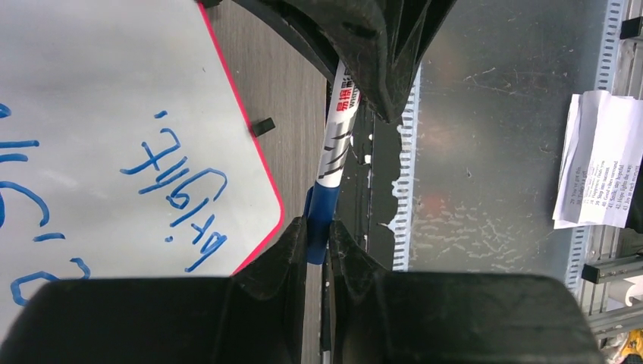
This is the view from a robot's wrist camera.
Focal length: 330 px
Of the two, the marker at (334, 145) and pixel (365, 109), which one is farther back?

pixel (365, 109)

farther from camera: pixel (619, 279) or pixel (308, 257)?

pixel (619, 279)

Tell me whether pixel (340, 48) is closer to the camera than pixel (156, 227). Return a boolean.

true

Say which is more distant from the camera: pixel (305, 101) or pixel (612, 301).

pixel (612, 301)

